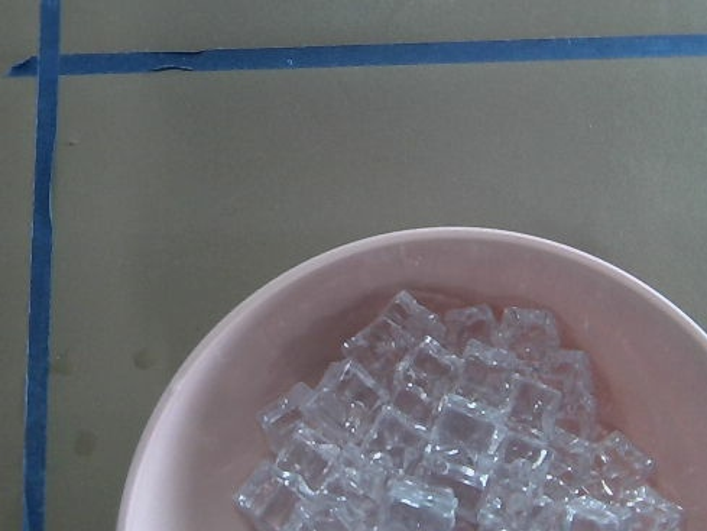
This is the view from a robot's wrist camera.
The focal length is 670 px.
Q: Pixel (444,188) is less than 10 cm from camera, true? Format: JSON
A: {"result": false}
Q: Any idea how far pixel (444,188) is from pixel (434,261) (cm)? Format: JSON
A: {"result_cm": 9.0}
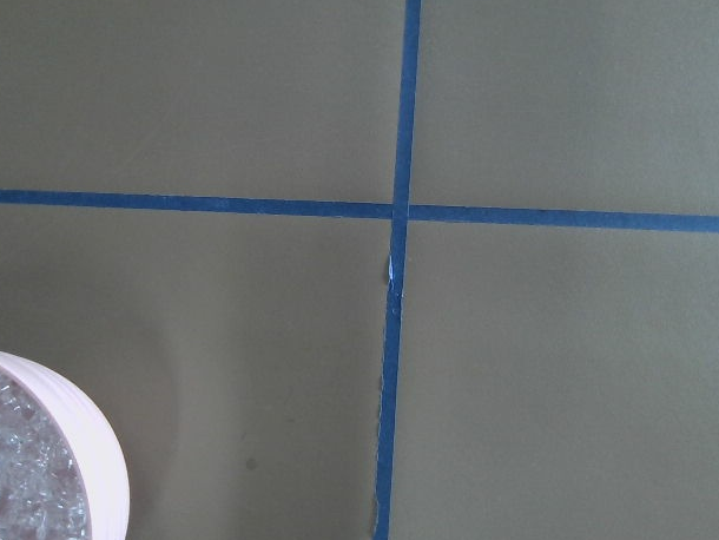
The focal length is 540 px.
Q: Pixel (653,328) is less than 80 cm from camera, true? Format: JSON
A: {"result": true}
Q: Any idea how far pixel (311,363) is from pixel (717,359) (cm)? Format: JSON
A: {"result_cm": 24.7}
